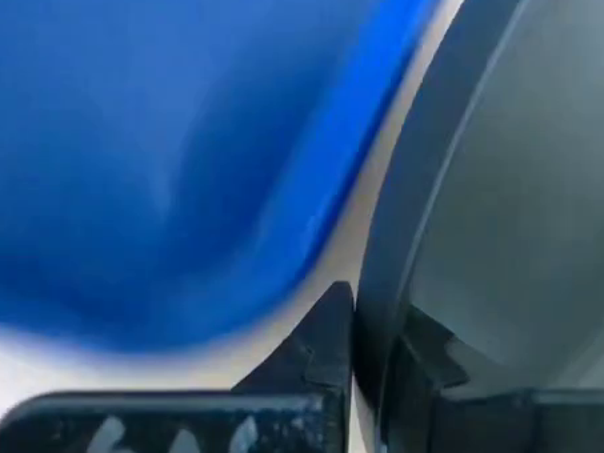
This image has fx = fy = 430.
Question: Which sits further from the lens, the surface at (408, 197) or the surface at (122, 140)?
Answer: the surface at (122, 140)

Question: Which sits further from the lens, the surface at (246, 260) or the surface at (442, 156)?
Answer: the surface at (246, 260)

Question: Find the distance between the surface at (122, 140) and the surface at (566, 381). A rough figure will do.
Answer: approximately 7 inches

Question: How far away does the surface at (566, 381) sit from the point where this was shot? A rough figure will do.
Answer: approximately 6 inches

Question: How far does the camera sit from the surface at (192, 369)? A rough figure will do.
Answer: approximately 7 inches

